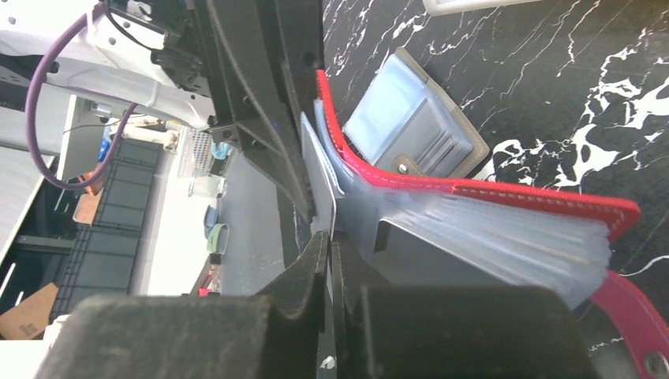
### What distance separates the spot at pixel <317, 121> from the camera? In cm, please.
Depth: 16.5 centimetres.

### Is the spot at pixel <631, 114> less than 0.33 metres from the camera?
yes

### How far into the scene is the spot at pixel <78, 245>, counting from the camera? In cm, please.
It's 212.6 centimetres away.

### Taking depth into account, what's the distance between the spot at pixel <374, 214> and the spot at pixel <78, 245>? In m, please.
Looks like 2.589 metres.

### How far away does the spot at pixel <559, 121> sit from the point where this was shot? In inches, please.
Around 8.1 inches.

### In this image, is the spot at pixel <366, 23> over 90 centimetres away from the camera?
no

